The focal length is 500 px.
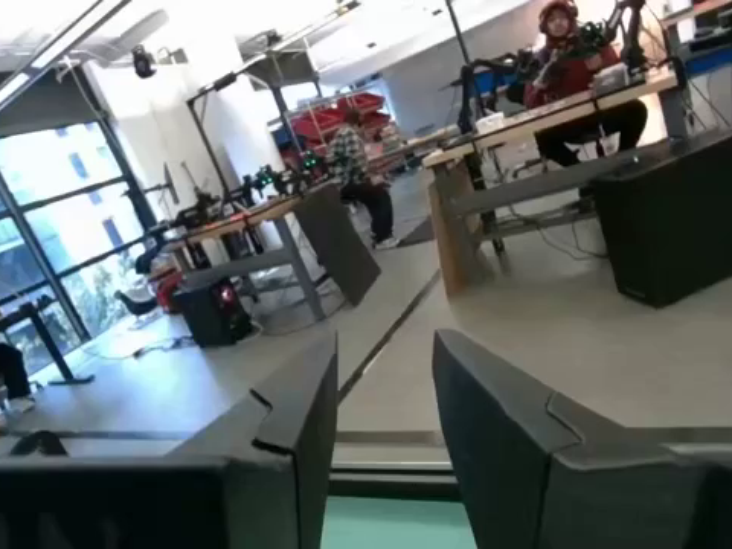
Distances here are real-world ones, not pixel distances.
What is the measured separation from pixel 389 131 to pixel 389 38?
1.263 m

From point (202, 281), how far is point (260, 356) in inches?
37.17

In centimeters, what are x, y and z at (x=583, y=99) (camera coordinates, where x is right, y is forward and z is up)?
(105.8, 242.8, 85.1)

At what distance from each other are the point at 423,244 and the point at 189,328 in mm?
2009

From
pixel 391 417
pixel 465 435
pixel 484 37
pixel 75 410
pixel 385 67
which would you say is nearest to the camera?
pixel 465 435

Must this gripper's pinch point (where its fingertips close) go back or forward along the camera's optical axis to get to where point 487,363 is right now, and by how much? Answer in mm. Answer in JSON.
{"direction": "back", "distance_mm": 23}

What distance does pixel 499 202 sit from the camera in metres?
2.813

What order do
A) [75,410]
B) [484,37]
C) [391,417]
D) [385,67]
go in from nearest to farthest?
[391,417] → [75,410] → [484,37] → [385,67]

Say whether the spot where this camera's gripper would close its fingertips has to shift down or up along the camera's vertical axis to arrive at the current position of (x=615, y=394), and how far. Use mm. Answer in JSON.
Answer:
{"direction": "down", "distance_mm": 408}

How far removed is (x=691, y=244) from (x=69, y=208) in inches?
196.35

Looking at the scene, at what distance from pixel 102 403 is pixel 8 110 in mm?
3083

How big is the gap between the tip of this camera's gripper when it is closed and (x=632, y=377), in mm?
2004

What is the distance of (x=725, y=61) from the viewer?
2.700 meters

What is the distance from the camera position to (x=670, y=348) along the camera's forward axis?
1.917m

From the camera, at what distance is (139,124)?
4810 mm

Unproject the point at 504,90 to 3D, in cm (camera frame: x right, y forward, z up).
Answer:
(81.5, 294.4, 108.8)

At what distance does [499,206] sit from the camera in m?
2.826

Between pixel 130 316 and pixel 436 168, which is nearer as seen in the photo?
pixel 436 168

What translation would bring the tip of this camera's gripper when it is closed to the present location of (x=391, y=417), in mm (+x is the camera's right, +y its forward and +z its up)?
(94, 1919, -565)

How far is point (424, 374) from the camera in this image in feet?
7.422

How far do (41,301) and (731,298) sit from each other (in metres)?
4.916

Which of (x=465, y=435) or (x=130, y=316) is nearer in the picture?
(x=465, y=435)

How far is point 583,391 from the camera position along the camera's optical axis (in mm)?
1840

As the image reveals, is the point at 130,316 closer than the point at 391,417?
No

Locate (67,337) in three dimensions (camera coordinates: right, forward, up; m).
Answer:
(-2.805, 4.547, -0.595)

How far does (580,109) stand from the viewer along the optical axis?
2367 millimetres

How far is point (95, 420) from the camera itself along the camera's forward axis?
3.028 metres
